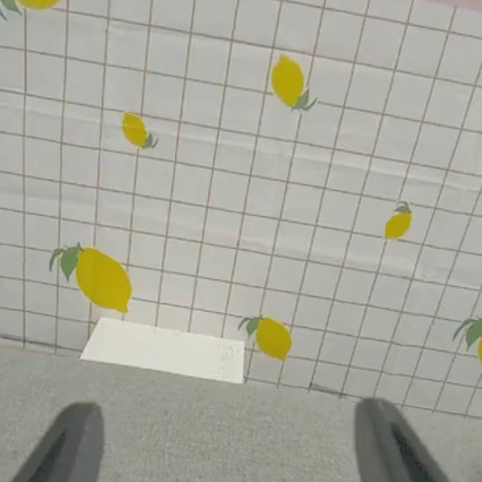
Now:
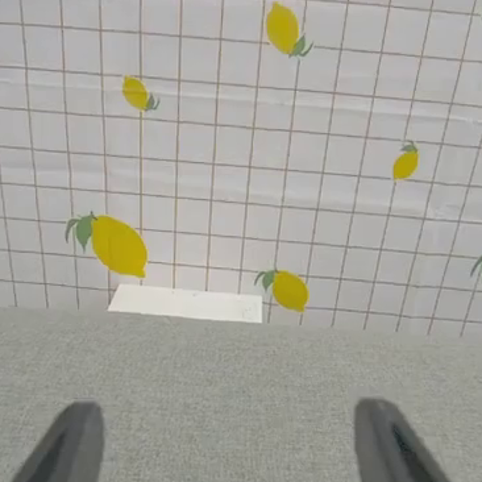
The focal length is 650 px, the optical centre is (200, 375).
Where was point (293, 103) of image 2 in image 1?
[292, 154]
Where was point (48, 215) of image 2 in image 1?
[33, 242]
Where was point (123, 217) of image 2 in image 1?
[110, 252]
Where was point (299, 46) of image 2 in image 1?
[303, 100]
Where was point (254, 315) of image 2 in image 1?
[236, 360]
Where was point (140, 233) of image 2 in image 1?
[126, 269]
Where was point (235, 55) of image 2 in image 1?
[238, 103]
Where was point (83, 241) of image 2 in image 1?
[67, 272]
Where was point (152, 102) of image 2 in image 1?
[150, 140]
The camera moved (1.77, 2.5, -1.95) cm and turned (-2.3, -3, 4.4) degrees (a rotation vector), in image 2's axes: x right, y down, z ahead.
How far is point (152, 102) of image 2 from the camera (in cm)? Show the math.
In image 1: (150, 140)
Lens distortion: small
Corrected for the turn = (150, 140) rotated by (2.3, 3, -4.4) degrees = (165, 114)
Shift in x = 165 − 152 = 13 px
Pixels from centre = 165 − 200 = -35 px
Depth = (focal length × move right − pixels from centre × move ahead) / shift = (650 × 1.77 − (-35) × (-1.95)) / 13 = (1150.5 − 68.25) / 13 = 1082.25 / 13 = 83.2 cm
